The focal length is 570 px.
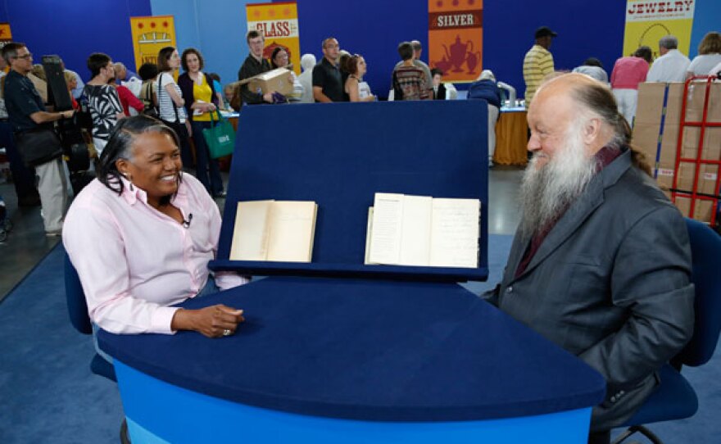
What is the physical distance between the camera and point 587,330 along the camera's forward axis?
1516mm

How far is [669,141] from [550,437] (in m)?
4.10

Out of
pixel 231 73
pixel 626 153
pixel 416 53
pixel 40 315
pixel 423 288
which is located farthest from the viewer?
pixel 231 73

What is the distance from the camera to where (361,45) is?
388 inches

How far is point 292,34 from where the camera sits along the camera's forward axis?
9930mm

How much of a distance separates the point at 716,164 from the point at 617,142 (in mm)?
3491

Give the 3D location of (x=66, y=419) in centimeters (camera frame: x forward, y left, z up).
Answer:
(256, 133, -89)

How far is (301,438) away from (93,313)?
75cm

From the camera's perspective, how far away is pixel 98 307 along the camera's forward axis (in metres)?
1.60

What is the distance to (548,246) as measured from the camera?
5.08 ft

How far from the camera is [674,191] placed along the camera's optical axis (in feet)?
15.2

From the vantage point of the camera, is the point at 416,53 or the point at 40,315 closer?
the point at 40,315

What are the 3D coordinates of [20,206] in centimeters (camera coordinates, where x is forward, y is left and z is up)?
(642, 385, 18)

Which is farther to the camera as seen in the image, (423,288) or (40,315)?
(40,315)

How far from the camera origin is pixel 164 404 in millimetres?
1428

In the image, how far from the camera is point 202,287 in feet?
6.61

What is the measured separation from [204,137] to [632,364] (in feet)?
16.9

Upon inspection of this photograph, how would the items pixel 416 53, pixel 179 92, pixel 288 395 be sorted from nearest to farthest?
pixel 288 395
pixel 179 92
pixel 416 53

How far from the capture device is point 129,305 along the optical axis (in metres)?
1.57

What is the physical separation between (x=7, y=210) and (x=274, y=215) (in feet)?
18.2

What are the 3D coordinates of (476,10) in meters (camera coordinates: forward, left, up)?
(9.28, -1.90, 3.46)

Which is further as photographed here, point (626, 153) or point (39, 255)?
point (39, 255)

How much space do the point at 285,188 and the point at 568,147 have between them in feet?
3.29
